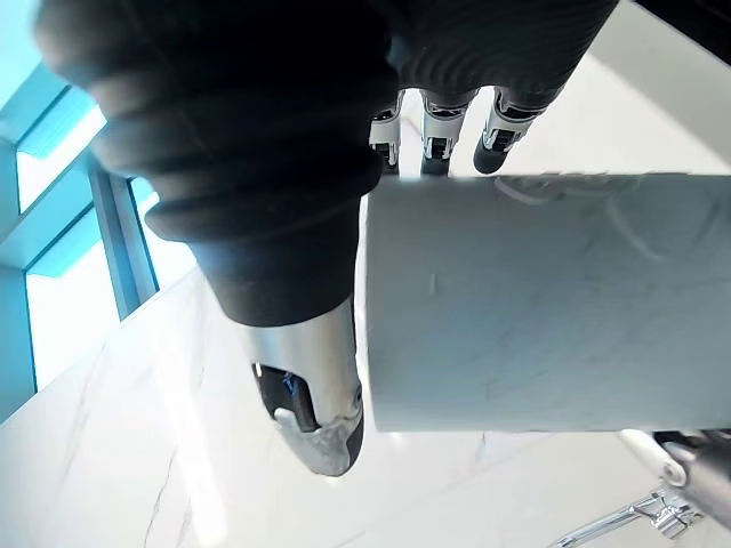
The distance from the camera to point 154,450 is 31 inches.
Seen from the camera, point 594,392 lies at a depth of 4 inches.
The z-distance from the camera to point 319,356 is 3 inches.
In this image, point 96,424 is behind point 289,335 by roughly 32 inches.
Point 594,392 and point 154,450 are 37 inches apart.
Point 503,143 is at a depth of 6 inches.
